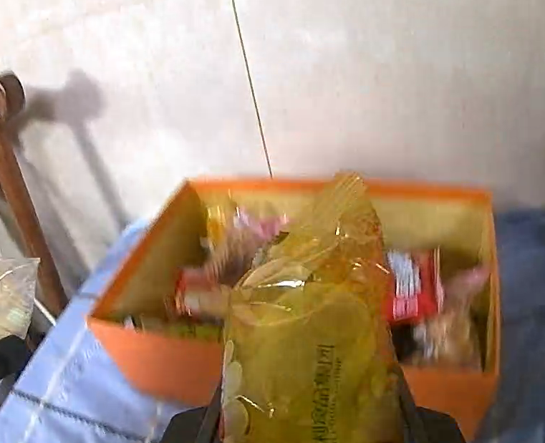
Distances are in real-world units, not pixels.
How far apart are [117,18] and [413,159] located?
40.0 cm

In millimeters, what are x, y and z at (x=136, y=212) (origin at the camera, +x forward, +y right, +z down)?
(705, -224, -18)

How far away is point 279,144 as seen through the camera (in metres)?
0.53

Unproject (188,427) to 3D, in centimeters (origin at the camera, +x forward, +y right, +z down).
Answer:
(9.0, -2.0, 4.5)

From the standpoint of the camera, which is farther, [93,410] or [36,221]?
[36,221]

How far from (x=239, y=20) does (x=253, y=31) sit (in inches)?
0.77

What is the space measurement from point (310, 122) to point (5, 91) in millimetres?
369

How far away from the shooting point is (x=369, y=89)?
44.9 centimetres

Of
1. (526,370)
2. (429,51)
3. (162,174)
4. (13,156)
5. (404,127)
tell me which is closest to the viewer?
(526,370)

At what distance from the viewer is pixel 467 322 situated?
0.33 metres

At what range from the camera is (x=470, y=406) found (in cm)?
26.2

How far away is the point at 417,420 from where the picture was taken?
0.281 feet

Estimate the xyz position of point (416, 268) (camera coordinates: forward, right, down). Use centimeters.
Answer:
(36.1, 12.2, 3.9)

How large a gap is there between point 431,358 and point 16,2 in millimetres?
691

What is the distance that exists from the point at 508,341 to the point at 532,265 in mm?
109

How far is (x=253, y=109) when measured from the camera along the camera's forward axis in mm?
512

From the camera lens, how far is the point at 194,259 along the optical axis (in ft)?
1.67

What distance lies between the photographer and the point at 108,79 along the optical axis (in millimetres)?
551

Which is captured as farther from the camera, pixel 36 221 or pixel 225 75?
pixel 36 221

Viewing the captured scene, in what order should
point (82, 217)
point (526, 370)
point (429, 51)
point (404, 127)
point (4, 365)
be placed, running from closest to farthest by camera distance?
point (4, 365), point (526, 370), point (429, 51), point (404, 127), point (82, 217)

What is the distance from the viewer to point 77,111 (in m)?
0.61

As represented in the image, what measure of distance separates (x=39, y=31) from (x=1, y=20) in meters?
0.09

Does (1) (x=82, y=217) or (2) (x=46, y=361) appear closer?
(2) (x=46, y=361)
